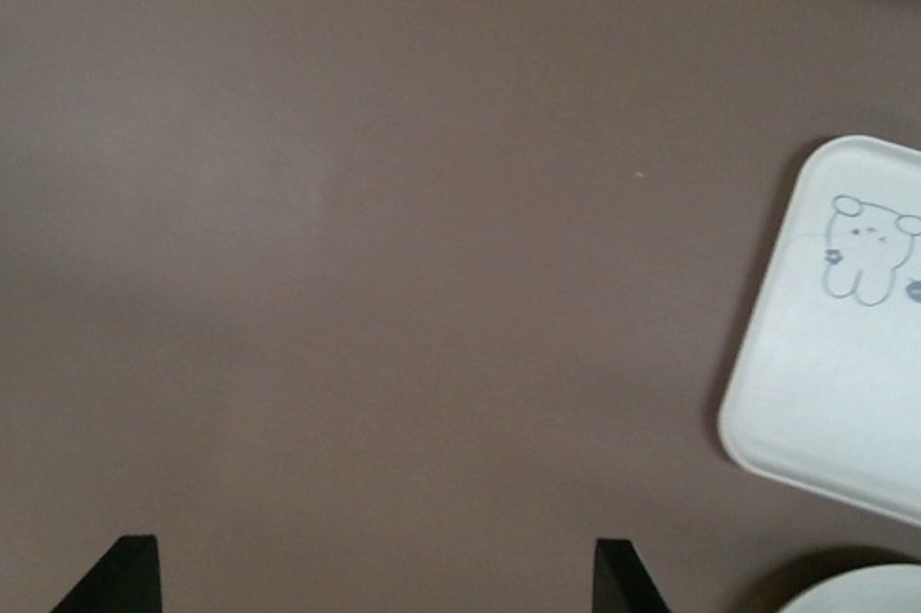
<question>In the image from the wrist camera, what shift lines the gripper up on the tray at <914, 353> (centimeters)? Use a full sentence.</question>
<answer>Getting the TCP in line with the tray at <914, 353> takes 32 centimeters right and 0 centimeters up.</answer>
